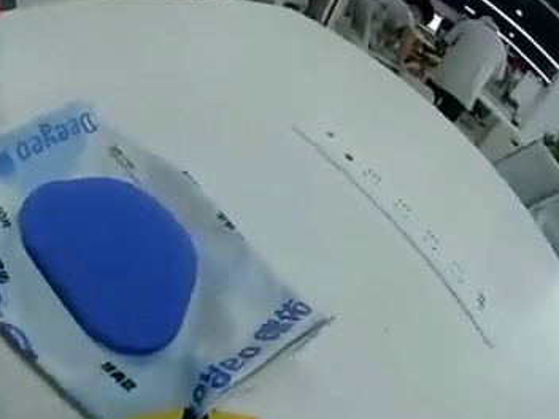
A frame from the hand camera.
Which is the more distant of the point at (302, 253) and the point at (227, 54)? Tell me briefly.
The point at (227, 54) is the farther one.
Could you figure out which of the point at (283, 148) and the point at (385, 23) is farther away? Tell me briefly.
The point at (385, 23), I'd say.
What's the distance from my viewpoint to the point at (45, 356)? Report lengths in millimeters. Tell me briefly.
105 millimetres.
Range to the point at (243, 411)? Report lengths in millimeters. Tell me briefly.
It's 136 millimetres away.
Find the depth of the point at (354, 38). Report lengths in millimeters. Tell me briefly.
The point at (354, 38) sits about 2055 millimetres away.
